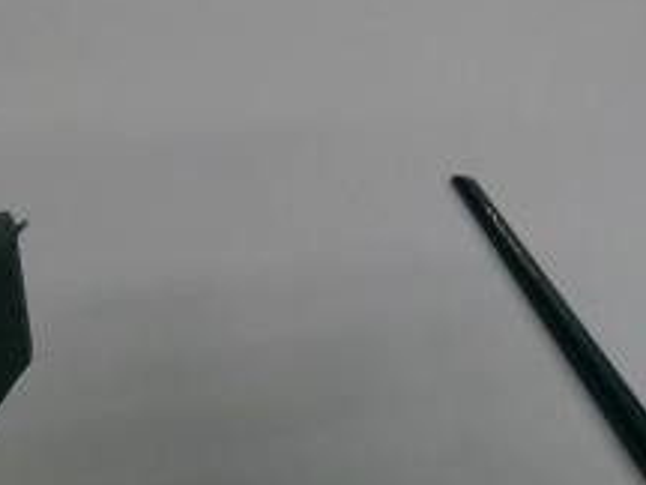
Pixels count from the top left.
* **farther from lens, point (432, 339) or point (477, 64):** Point (477, 64)
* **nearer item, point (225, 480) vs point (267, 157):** Point (225, 480)
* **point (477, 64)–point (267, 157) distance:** 3 inches
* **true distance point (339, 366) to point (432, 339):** 1 inch
